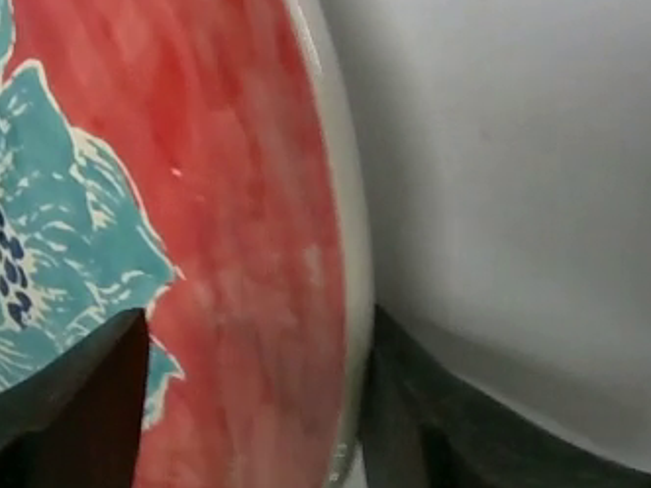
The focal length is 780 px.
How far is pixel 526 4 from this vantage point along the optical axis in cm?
11.5

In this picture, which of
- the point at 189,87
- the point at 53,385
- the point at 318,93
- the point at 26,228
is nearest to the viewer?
the point at 53,385

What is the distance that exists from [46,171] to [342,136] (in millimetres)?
92

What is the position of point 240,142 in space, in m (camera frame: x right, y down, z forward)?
(-0.016, -0.018, 0.139)

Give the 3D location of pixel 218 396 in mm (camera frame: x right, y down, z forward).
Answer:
(-23, 32, 165)

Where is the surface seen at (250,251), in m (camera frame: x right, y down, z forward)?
(-0.014, 0.001, 0.147)

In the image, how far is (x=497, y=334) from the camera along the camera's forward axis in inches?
5.34

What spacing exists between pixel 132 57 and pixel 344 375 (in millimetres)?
75

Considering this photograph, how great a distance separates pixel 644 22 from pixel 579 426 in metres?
0.07

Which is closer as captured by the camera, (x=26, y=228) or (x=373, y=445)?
(x=373, y=445)

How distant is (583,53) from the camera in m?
0.11

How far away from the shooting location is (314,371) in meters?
0.14

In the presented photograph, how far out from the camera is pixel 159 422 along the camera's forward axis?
181 millimetres

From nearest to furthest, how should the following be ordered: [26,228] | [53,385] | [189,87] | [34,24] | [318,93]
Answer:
[53,385] → [318,93] → [189,87] → [34,24] → [26,228]

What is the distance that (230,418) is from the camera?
164 millimetres

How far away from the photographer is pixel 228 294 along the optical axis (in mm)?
155

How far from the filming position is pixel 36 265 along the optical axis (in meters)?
0.20

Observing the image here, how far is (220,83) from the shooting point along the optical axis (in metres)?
0.14

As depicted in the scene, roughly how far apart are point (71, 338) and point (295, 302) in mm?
84

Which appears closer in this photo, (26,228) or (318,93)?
(318,93)

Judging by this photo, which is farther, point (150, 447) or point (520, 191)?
point (150, 447)

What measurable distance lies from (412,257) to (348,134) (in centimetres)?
2.8

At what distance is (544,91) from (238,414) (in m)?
0.09
